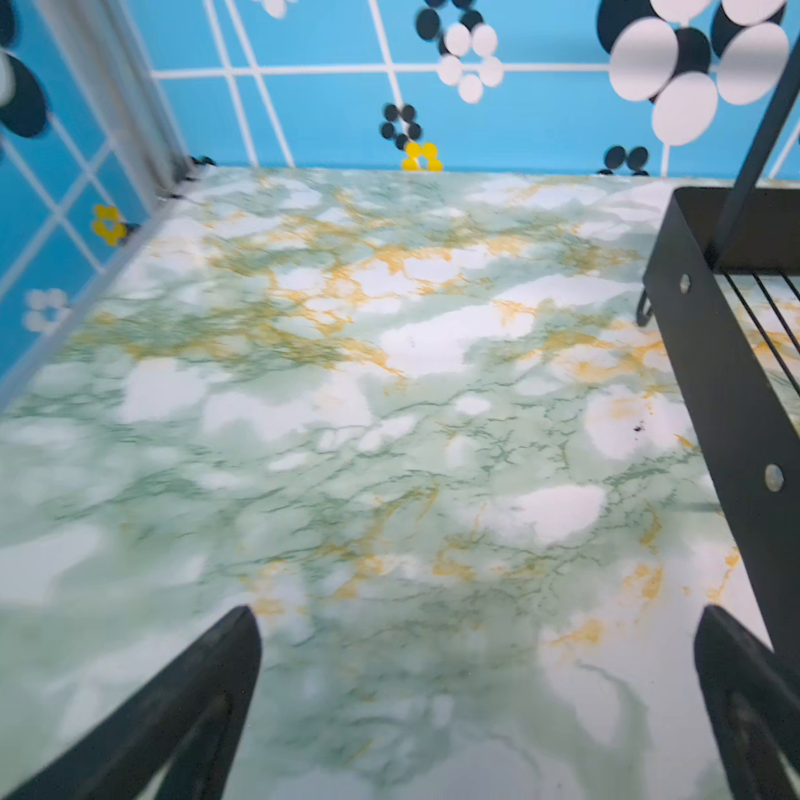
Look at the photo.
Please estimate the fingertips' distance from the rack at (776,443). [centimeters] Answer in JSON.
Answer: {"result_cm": 12.0}
